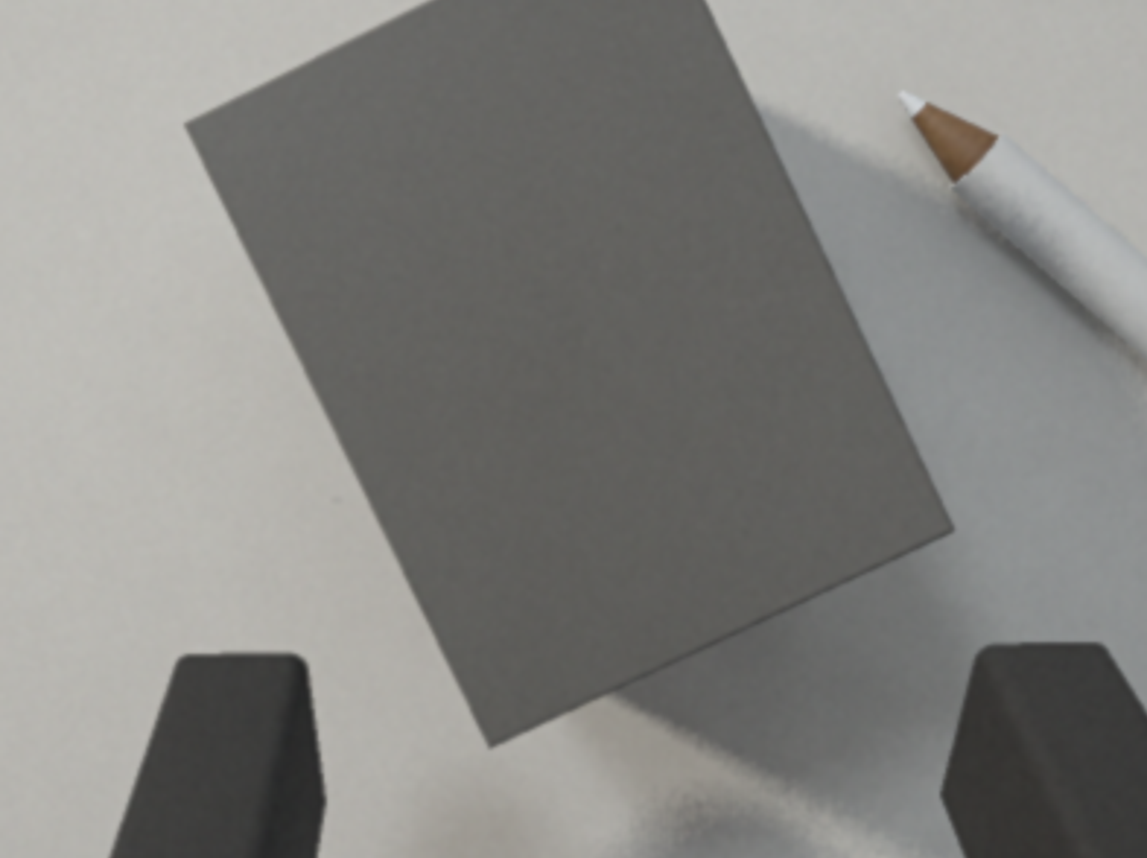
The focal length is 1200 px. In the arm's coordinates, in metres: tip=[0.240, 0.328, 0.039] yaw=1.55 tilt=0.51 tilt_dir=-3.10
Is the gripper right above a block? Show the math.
Block: at (570, 322)
Spot straight below the gripper: (617, 647)
Offset right in the image ~ -0.006 m
Offset up in the image ~ 0.034 m
Image right, in the arm's axes = (cos(yaw), sin(yaw)) = (cos(1.55), sin(1.55)) = (0.021, 1.000)
Image up, in the arm's axes = (-sin(yaw), cos(yaw)) = (-1.000, 0.021)
Move = offset right * image right + offset up * image up = -0.006 * (0.021, 1.000) + 0.034 * (-1.000, 0.021) = (-0.034, -0.005) m
New position = tip + move = (0.240, 0.328) + (-0.034, -0.005) = (0.206, 0.323) m
Distance to move = sqrt((-0.034)**2 + (-0.005)**2) = 0.034 m
Lined up (within 0.02 m)? 0.034 >= 0.02, so no
